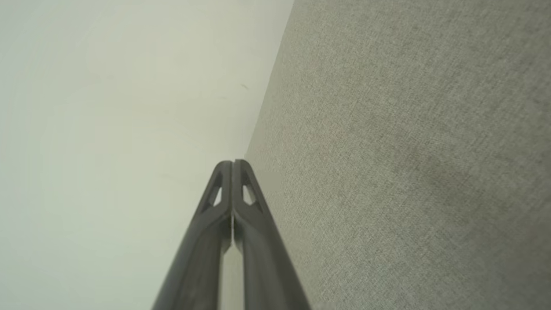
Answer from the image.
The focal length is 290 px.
* **closer to viewer point column 535, row 69 vs point column 350, row 217:** Point column 535, row 69
* **closer to viewer point column 522, row 127 vs point column 430, row 185:** Point column 522, row 127
* **closer to viewer point column 420, row 305 vs point column 531, row 117:** Point column 531, row 117
* **estimated depth of point column 536, row 46:** 125 mm
